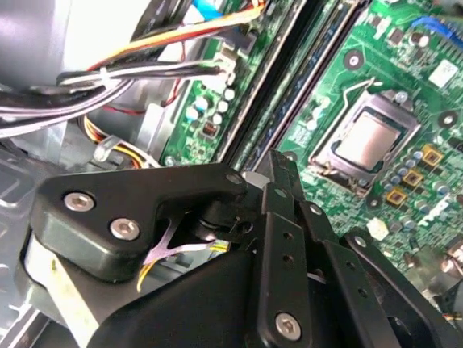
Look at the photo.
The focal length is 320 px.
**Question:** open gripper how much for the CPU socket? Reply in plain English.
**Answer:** My estimate is 6.6 centimeters.

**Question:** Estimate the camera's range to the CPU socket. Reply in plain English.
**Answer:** It's 21.0 centimeters away.

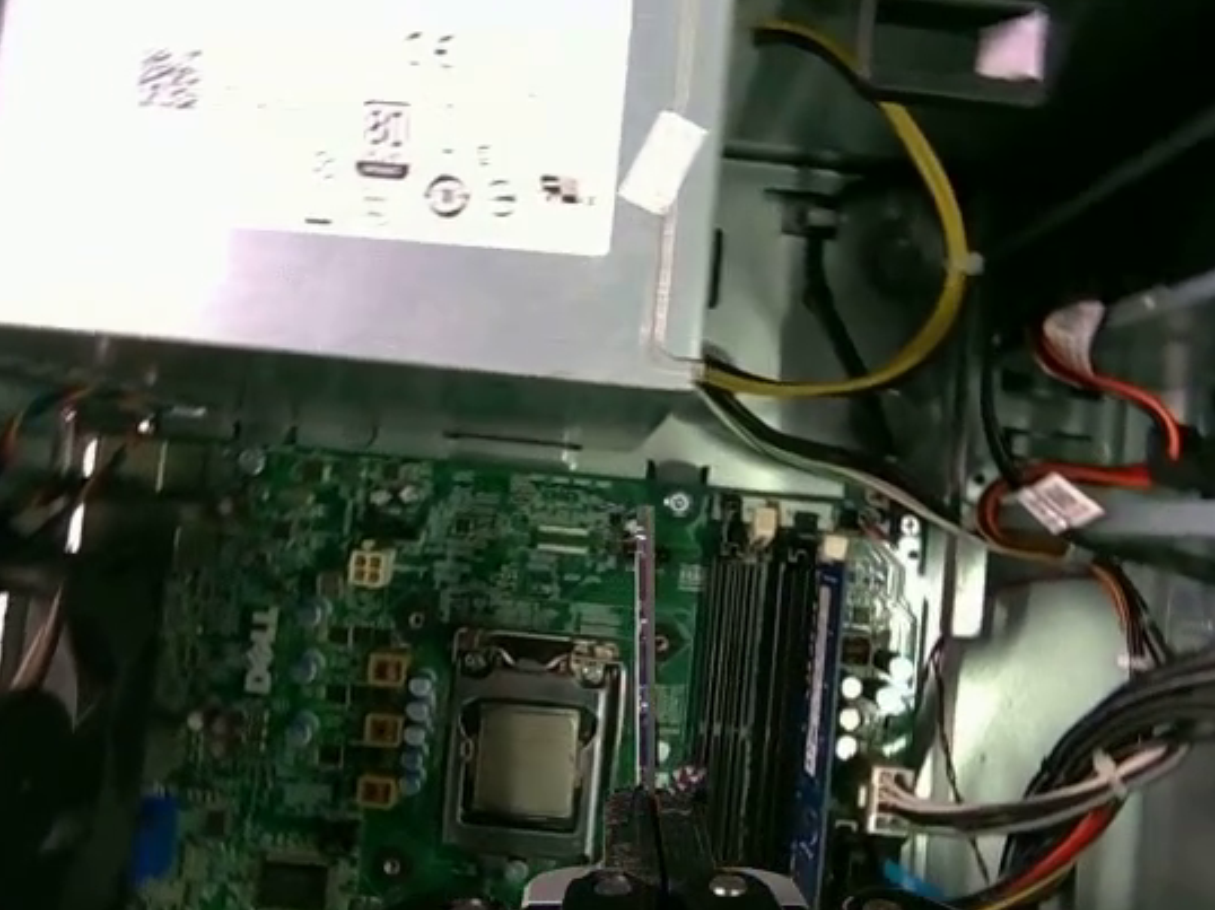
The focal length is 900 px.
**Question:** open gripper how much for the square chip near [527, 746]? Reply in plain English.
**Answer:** My estimate is 3.1 centimeters.

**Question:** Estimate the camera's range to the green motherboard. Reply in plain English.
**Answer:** It's 27.6 centimeters away.

